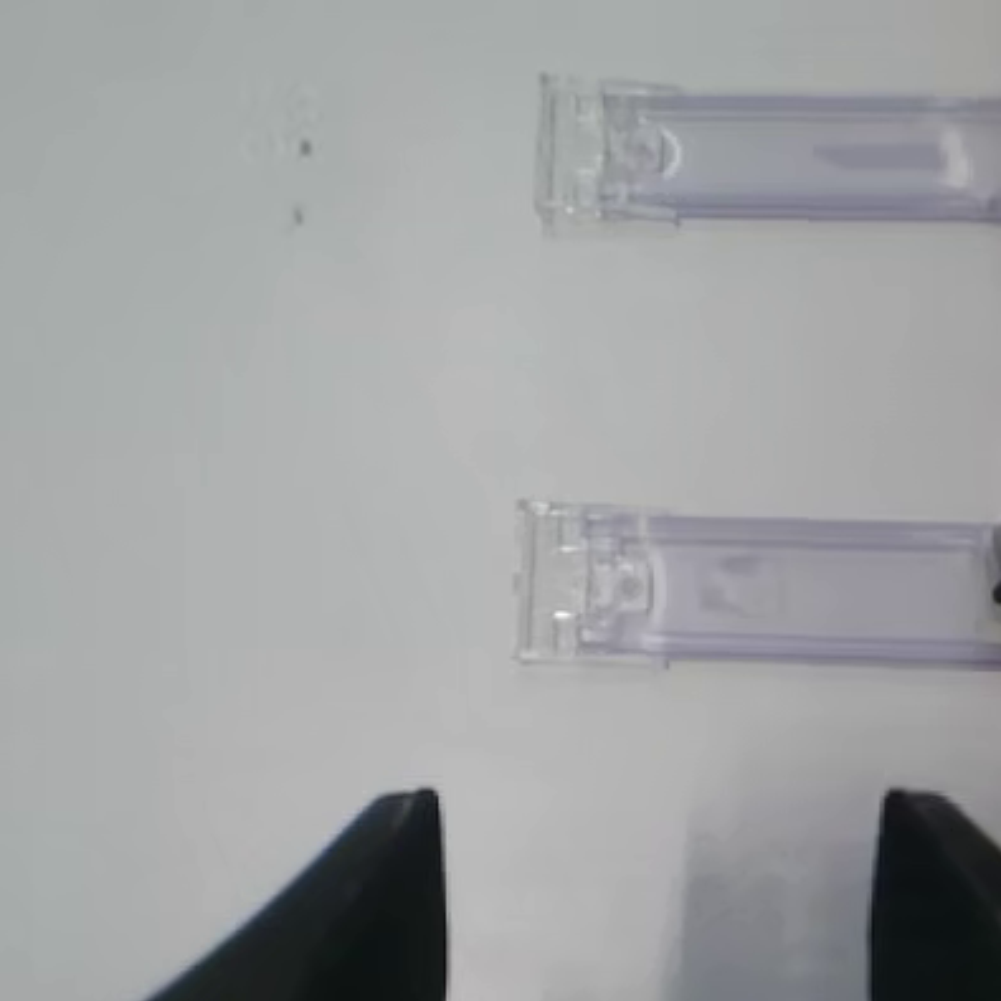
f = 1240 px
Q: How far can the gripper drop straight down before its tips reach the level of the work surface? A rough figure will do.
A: 6 inches
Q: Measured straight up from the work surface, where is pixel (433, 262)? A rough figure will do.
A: 0 inches
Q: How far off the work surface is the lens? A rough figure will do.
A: 11 inches
